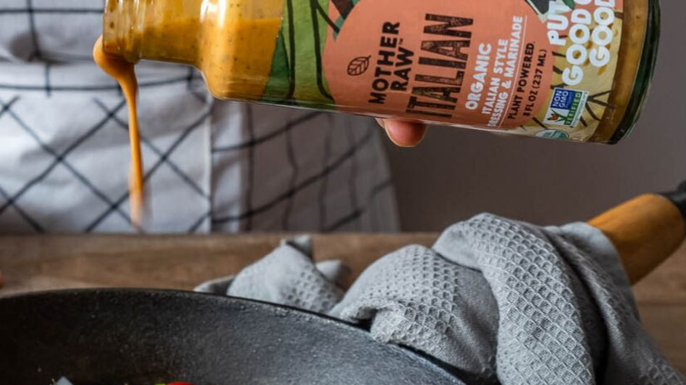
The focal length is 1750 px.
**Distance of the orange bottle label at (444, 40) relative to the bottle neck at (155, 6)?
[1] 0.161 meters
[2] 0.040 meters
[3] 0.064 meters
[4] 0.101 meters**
4

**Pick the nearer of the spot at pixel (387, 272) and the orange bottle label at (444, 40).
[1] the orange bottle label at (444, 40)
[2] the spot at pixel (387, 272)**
1

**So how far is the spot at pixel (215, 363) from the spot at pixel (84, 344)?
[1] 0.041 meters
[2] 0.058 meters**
2

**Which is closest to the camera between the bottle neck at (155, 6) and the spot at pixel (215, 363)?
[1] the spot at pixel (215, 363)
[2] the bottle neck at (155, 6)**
2

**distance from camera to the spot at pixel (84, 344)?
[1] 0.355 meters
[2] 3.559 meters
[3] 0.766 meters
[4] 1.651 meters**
3

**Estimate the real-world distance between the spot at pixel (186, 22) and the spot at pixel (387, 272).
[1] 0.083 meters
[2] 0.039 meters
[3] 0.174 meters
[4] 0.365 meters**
3

